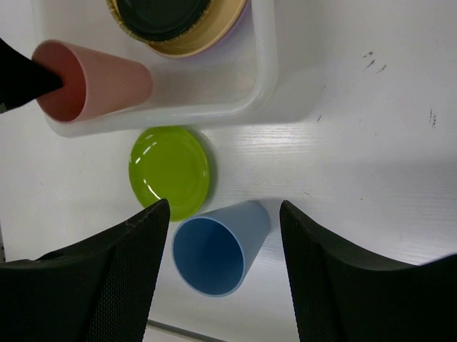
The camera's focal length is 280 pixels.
Approach-axis distance from fingertips to the blue cup, please. (in m) -> Around 0.077 m to go.
Relative to where the hand is now, is the black plate at (156, 21) left or right? -> The answer is left.
How far would the fingers have to move in a straight line to touch the lime green plate at (168, 167), in m? -> 0.303 m from the fingertips.
teleop check: sideways distance from claw to the blue cup, in m? -> Around 0.016 m left.
